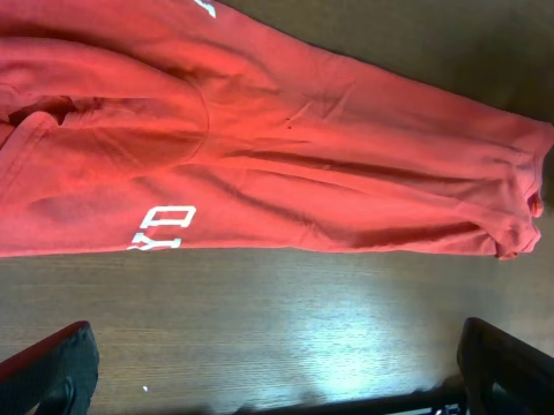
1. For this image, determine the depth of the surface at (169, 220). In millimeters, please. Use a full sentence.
The surface at (169, 220) has a depth from the camera of 310 mm.
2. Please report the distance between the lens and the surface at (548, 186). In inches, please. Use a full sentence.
The camera sees the surface at (548, 186) at a depth of 20.7 in.
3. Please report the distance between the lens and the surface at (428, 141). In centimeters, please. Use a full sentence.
From where the picture was taken, the surface at (428, 141) is about 40.9 cm away.
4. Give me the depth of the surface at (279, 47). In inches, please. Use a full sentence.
The surface at (279, 47) lies at roughly 12.8 in from the camera.
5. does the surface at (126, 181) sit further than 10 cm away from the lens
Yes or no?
yes
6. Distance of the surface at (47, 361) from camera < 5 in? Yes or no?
yes
